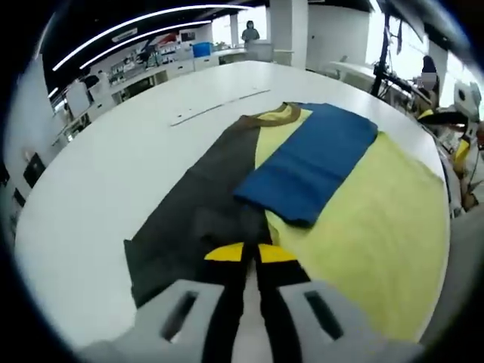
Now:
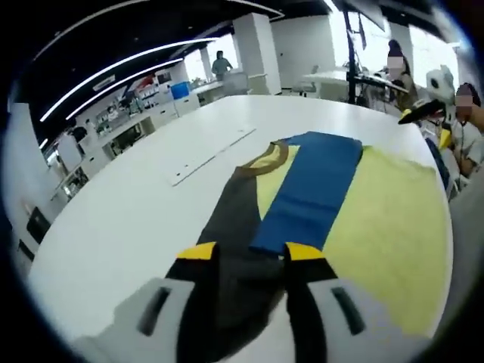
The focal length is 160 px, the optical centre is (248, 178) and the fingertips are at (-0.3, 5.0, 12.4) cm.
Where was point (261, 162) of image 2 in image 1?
[269, 116]
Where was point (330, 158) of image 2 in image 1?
[342, 130]
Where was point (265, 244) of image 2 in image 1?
[252, 195]
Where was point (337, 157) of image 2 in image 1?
[350, 132]
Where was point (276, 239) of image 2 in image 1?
[266, 193]
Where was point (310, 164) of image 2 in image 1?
[320, 130]
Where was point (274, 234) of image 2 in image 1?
[265, 188]
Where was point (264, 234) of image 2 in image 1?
[253, 184]
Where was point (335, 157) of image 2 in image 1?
[348, 131]
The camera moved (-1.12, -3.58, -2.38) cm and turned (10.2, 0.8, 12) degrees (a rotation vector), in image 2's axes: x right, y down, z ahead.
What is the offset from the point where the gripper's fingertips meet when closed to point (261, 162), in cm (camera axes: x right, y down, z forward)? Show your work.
Same point in image 1: (269, 116)
Lens distortion: too large to triangulate
Estimated depth ≈ 32.1 cm
Right of the camera = (x - centre x) * depth / focal length = (261 - 248) * 32.1 / 160 = 2.6 cm
Down from the camera = (y - centre y) * depth / focal length = (162 - 178) * 32.1 / 160 = -3.2 cm
Offset = (right, down, depth) - fingertips = (2.6, -3.2, 32.1) - (-0.3, 5.0, 12.4) = (2.9, -8.2, 19.7) cm
Between the fingers? no
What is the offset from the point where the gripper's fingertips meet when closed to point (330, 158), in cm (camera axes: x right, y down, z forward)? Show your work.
Same point in image 1: (342, 130)
Lens distortion: too large to triangulate
Estimated depth ≈ 29.0 cm
Right of the camera ≈ 16.3 cm
Down from the camera ≈ -3.9 cm
Offset = (right, down, depth) - fingertips = (16.3, -3.9, 29.0) - (-0.3, 5.0, 12.4) = (16.6, -8.9, 16.6) cm
Between the fingers? no
